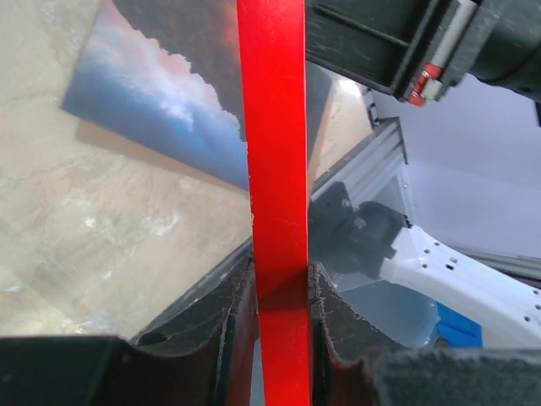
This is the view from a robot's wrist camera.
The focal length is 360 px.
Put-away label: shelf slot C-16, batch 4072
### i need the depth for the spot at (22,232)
Approximately 31.1 cm.

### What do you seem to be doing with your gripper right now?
I seem to be gripping and moving a long red bar.

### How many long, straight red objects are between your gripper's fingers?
Just one.

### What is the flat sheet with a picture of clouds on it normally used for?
A printed picture like that is normally used for looking at or as decoration.

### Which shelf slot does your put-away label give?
The label gives shelf slot C-16.

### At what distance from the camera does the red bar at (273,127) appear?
Approximately 11.5 cm.

